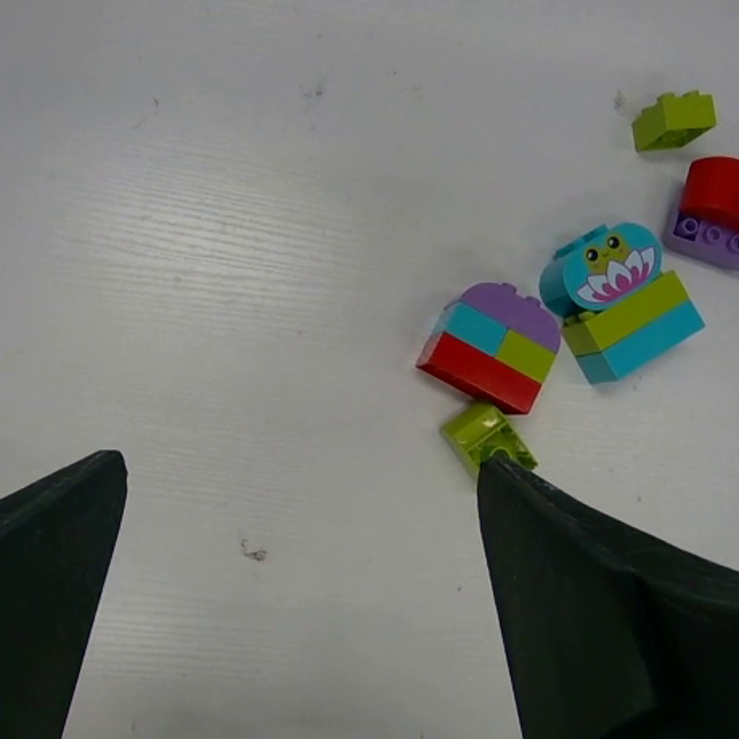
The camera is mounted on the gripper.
Input: Say the depth of the little teal brick located at column 659, row 336. Tell me briefly.
Output: The depth is 13.8 in.
Input: Which is nearer the fingertip pads, the small lime green brick located at column 673, row 121 or the purple brick located at column 498, row 301? Tell me briefly.
Output: That would be the purple brick.
Input: What is the lateral distance, with direction, from the gripper tips to the small square red plastic brick located at column 734, row 193? Tell me briefly.
Output: It comes to 9.4 in right.
Input: Does the little teal brick located at column 659, row 336 lie left or right of the jaws? Tell me briefly.
Output: That's right.
Input: Ignoring left-right and up-down, how far ahead of the fingers along the gripper's pointing direction is the small square red plastic brick located at column 734, row 193? Tell me briefly.
Output: Estimated 9.1 in.
